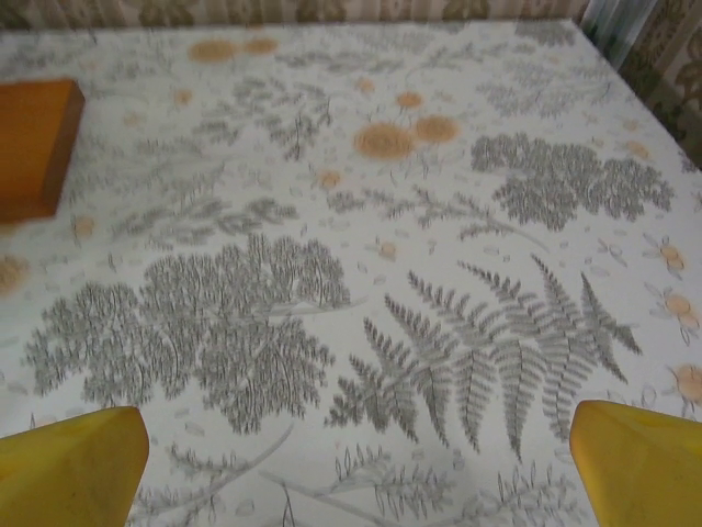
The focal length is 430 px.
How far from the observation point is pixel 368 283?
22.8 cm

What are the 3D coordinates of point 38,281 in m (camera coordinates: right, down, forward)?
(-0.165, 0.010, 0.221)

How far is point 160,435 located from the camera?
179 millimetres

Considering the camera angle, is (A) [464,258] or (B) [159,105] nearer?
(A) [464,258]

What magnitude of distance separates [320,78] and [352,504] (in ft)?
0.980

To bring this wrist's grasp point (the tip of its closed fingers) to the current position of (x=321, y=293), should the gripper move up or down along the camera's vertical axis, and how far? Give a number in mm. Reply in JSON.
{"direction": "up", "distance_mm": 20}

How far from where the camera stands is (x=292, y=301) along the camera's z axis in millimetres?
220

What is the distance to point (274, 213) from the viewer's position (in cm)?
25.5

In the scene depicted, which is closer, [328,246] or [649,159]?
[328,246]

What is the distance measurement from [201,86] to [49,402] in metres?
0.245

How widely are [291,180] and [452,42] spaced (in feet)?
0.735

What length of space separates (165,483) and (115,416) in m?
0.106

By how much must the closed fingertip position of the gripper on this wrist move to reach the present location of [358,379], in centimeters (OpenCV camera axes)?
(0.1, 1.8, 10.4)

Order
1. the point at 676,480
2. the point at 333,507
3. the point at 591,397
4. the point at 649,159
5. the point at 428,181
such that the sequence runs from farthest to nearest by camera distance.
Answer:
the point at 649,159, the point at 428,181, the point at 591,397, the point at 333,507, the point at 676,480

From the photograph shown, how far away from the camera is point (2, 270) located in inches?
8.84

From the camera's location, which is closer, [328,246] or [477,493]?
[477,493]

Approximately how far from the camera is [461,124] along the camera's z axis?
312mm

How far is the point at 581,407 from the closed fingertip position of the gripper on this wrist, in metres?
0.047

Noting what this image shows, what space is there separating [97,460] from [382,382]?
13.5 centimetres

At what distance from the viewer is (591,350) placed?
209mm

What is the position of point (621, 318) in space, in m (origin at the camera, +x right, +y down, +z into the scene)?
(0.139, 0.029, 0.221)

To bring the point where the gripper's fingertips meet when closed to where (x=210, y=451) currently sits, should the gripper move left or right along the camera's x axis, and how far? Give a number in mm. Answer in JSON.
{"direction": "left", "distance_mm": 61}

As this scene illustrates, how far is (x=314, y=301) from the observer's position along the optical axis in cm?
22.1

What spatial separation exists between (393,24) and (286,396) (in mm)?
357

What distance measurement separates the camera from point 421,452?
0.179m

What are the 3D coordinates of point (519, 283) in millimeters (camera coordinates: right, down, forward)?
(89, 11, 231)

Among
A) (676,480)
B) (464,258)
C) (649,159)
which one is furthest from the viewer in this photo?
(649,159)
